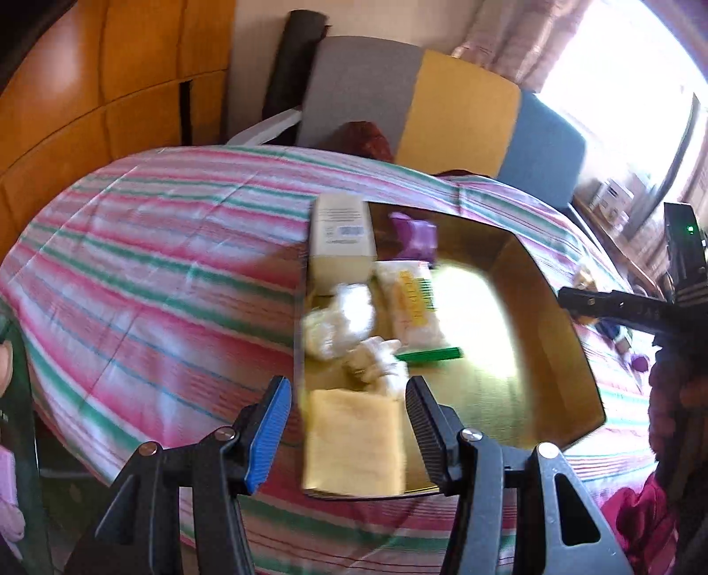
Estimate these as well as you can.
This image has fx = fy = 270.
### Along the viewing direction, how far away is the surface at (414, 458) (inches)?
7.1 in

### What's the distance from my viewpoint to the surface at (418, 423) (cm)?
9.4 cm

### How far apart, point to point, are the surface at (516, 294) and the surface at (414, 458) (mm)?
255 mm

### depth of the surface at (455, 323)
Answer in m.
0.270 m

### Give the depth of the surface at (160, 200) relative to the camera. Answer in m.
0.336 m

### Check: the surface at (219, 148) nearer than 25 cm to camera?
no

